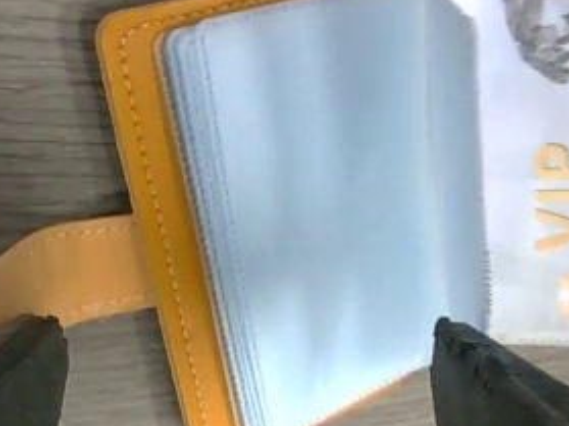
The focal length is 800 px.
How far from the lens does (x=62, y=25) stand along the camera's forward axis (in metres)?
0.147

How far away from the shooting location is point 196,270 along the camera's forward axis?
165 millimetres

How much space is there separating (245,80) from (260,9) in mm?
14

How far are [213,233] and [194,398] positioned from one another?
0.038m

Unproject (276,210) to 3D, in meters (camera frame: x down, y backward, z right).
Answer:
(0.000, -0.167, -0.002)

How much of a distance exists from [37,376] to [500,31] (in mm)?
114

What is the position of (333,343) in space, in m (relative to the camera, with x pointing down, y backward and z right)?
(0.029, -0.179, 0.011)

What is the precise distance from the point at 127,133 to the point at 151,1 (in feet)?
0.085

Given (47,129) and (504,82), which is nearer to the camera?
(47,129)

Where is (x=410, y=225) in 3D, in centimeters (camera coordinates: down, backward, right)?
(0.3, -18.3, 2.9)

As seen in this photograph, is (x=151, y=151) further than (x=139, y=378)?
No

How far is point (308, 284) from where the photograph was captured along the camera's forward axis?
17.4 cm

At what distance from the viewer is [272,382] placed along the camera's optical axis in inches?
6.81

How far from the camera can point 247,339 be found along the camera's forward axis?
0.169 meters

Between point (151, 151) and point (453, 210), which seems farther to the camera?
point (453, 210)

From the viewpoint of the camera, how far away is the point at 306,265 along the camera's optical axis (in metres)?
0.173

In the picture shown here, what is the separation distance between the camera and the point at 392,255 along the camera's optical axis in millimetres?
182

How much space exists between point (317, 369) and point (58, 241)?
6.3cm

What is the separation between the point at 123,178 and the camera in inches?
6.32

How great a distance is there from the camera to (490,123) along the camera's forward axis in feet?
0.577
